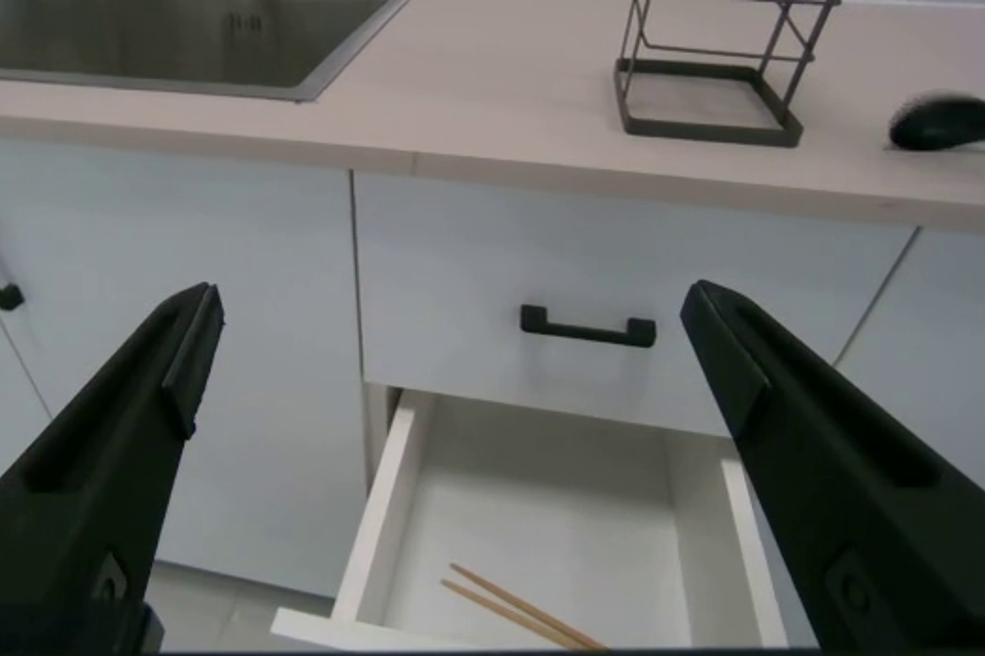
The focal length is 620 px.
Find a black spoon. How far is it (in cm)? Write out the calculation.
Position in the image: (946, 121)
Opposite edges: (952, 96), (952, 147)
Apparent span = 147 - 96 = 51 px
True span ~ 3.2 cm
Distance = focal length * true span / apparent span = 620 * 3.2 / 51 = 38.9 cm
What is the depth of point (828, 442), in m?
0.09
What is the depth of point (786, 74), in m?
0.57
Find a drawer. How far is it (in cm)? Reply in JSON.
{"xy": [591, 508], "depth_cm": 67.9}
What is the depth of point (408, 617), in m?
0.59
